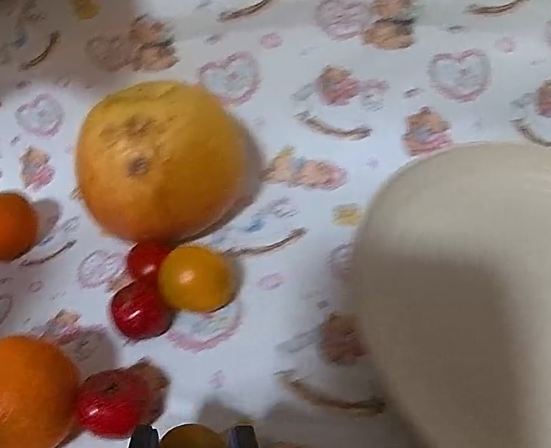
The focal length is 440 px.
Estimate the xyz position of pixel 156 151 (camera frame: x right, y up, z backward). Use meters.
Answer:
(-0.050, 0.033, -0.185)

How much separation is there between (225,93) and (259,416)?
185 millimetres

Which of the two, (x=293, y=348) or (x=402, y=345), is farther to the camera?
(x=293, y=348)

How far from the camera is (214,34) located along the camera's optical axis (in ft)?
0.757

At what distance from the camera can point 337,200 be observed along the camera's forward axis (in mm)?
237

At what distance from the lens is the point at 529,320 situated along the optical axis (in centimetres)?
15.7

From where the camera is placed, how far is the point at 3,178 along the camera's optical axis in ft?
0.964

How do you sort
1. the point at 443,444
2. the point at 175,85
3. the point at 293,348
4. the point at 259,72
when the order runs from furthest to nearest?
the point at 259,72 → the point at 175,85 → the point at 293,348 → the point at 443,444

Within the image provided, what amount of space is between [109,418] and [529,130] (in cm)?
27.4

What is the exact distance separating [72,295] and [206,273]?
0.275 feet

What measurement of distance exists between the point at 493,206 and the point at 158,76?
0.646 feet

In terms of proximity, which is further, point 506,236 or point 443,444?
point 506,236

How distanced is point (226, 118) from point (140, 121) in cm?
4.5

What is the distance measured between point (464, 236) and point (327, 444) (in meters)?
0.114

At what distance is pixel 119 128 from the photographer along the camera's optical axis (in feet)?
0.608

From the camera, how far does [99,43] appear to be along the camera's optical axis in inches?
9.16

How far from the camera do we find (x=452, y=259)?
0.184 m

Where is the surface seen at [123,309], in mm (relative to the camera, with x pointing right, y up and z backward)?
(-63, -35, -172)

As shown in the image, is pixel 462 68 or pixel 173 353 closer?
pixel 173 353

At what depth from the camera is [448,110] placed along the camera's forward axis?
0.243 m

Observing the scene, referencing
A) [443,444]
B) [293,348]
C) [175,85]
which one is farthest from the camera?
[175,85]

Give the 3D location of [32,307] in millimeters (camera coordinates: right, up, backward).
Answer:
(-129, -41, -206)

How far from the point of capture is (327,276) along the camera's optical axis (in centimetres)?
19.5
